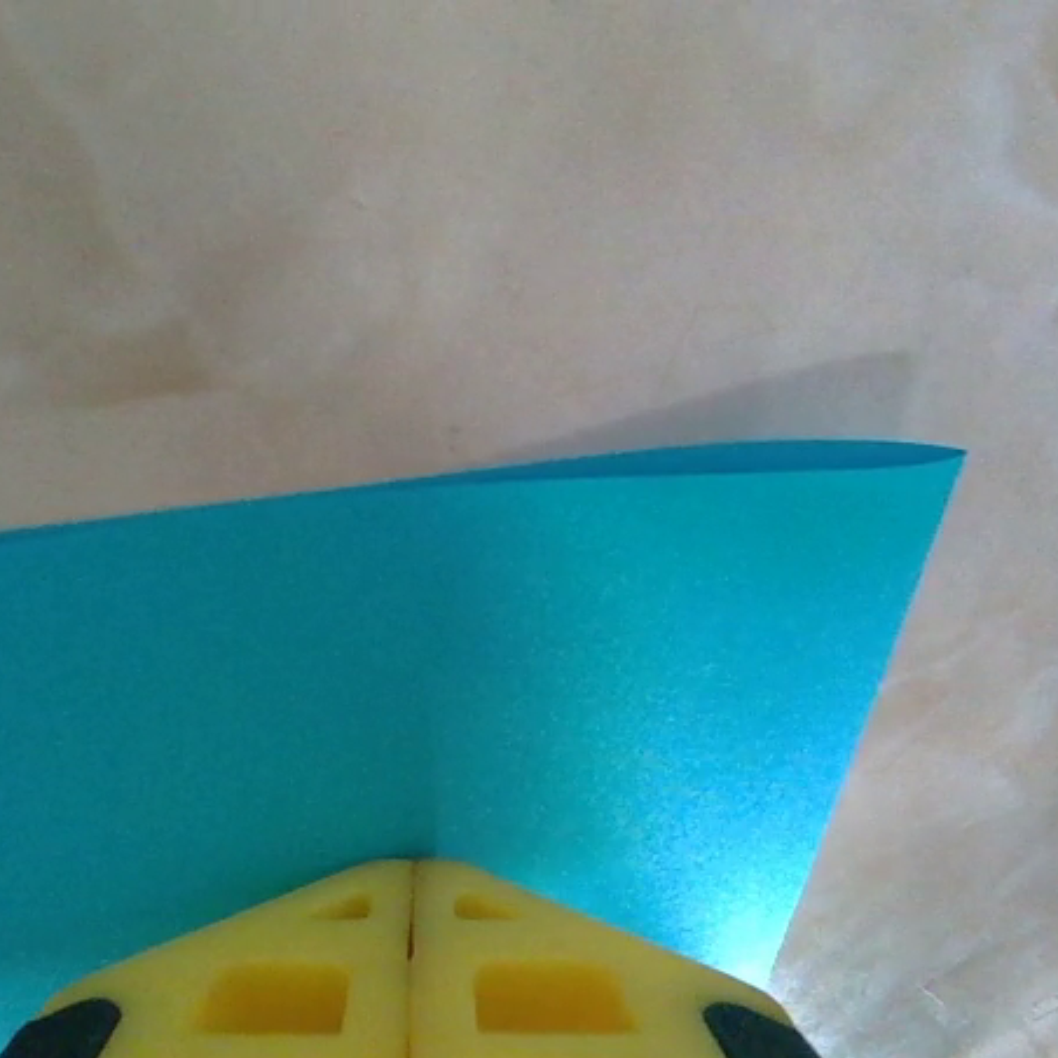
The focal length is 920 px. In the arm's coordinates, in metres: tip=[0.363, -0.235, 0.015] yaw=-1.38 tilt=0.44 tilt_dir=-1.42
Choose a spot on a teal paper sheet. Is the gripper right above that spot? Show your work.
Teal paper sheet: at (57, 747)
Where the gripper would land: (409, 902)
Offset right in the image ≈ -0.030 m
Offset up in the image ≈ 0.030 m
Image right, in the arm's axes = (cos(yaw), sin(yaw)) = (cos(-1.38), sin(-1.38)) = (0.190, -0.982)
Image up, in the arm's axes = (-sin(yaw), cos(yaw)) = (0.982, 0.190)
Move = offset right × image right + offset up × image up = -0.030 × (0.190, -0.982) + 0.030 × (0.982, 0.190) = (0.024, 0.035) m
Goal = tip + move = (0.363, -0.235) + (0.024, 0.035) = (0.387, -0.200) m
Length of the move = √(0.024² + 0.035²) = 0.042 m
Lined up (within 0.02 m)? 0.042 ≥ 0.02, so no
